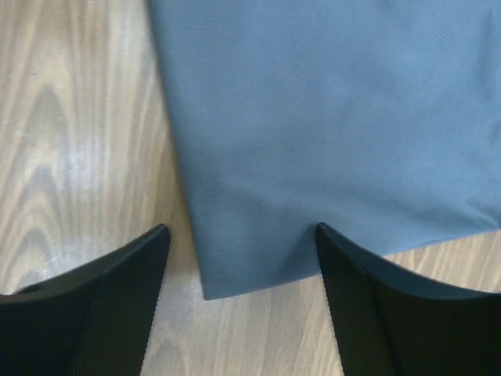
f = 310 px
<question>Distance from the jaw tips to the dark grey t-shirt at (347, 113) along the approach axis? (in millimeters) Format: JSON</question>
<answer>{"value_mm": 52}</answer>
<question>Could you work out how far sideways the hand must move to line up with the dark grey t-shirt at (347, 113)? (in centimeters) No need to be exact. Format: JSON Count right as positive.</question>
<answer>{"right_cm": 6}</answer>
